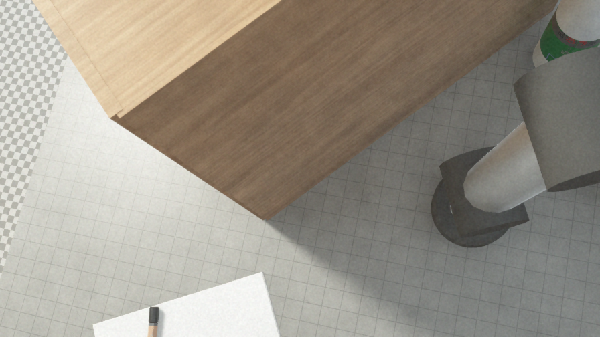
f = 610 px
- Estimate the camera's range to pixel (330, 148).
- 67.8 cm
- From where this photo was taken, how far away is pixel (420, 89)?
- 70.6 cm
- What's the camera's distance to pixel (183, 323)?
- 54.3 cm
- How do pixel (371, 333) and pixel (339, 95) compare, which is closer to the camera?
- pixel (339, 95)
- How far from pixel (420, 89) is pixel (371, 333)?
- 29.4 cm
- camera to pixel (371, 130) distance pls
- 72.5 cm
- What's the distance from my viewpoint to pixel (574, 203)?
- 72.6 cm
